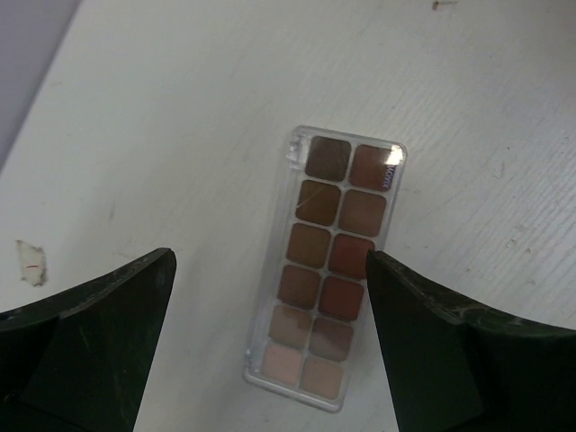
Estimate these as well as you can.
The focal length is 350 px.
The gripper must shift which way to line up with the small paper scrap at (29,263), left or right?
left
